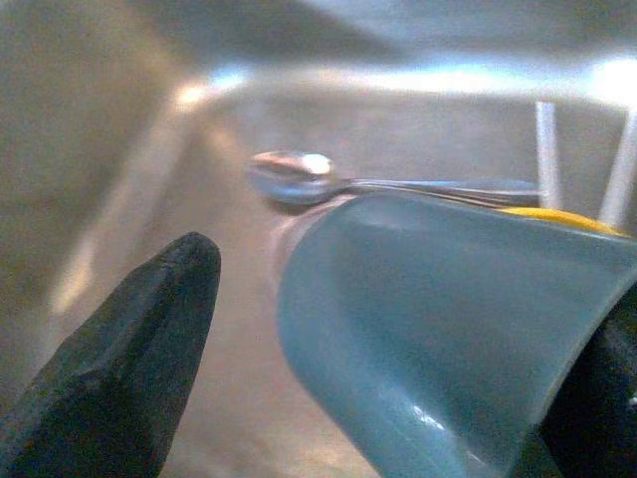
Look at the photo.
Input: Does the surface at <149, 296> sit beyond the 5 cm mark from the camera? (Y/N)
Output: Y
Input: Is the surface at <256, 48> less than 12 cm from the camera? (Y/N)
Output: N
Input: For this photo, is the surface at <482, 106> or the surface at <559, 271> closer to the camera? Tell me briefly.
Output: The surface at <559, 271>, I think.
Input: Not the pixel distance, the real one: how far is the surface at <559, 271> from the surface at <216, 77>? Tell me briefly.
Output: About 30.4 cm.
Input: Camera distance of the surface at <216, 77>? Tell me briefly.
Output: 31.5 cm from the camera.
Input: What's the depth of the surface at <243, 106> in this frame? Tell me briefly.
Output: Somewhere near 32.1 cm.
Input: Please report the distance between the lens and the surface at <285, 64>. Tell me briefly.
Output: Somewhere near 29.6 cm.
